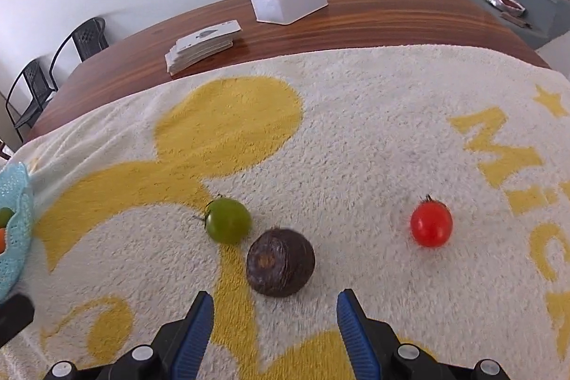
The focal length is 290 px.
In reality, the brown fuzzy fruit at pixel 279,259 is 4 centimetres wide.
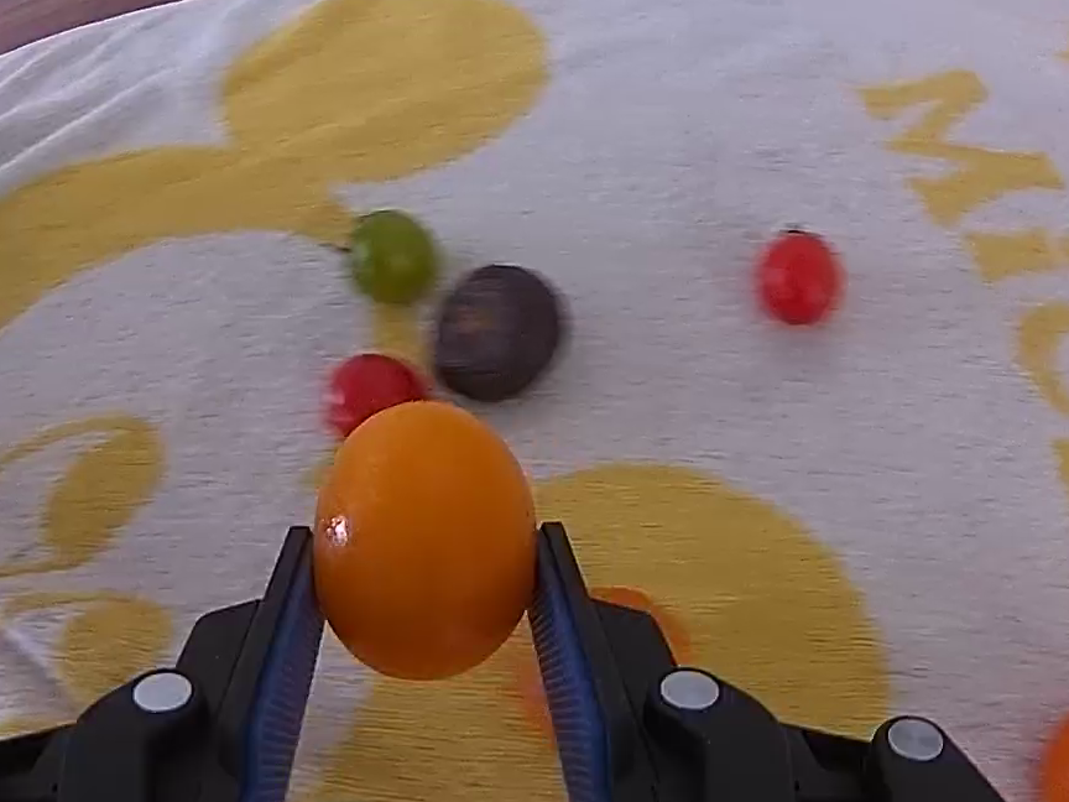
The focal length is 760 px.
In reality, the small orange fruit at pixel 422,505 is 3 centimetres wide.
